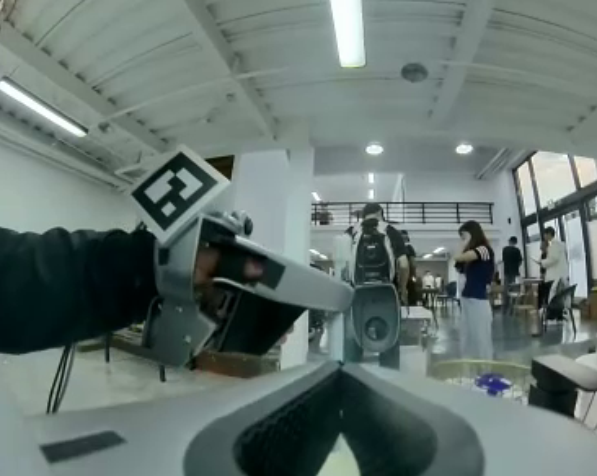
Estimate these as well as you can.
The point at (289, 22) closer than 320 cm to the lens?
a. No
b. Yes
b
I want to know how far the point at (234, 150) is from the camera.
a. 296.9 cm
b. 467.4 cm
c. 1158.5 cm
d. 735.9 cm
a
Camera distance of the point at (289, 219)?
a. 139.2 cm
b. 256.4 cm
b
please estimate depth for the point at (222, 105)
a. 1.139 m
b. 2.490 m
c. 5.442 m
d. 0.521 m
b
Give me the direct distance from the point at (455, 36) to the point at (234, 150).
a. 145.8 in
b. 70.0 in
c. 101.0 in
c
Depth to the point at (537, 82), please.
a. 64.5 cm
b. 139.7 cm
b
